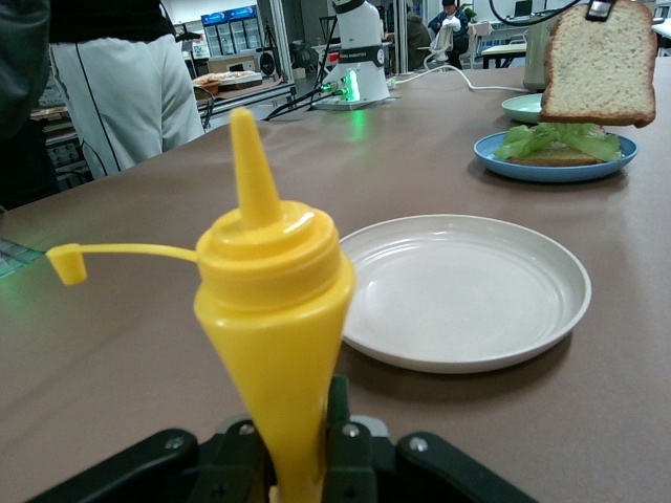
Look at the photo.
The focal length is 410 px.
**Question:** How far into the scene is point [114, 346], counting from the camera? In inches, please.
**Answer:** 12.3 inches

**Question:** What distance is point [569, 381] from the camera at? In inches, please.
**Answer:** 9.2 inches

**Question:** Compare the depth of point [187, 99] and point [454, 419]. Which is farther?
**Answer:** Point [187, 99]

**Question:** Depth to point [111, 274], please. In inches, please.
**Answer:** 16.6 inches

**Question:** What is the distance between the camera and point [410, 418]? In inches, please.
**Answer:** 8.8 inches

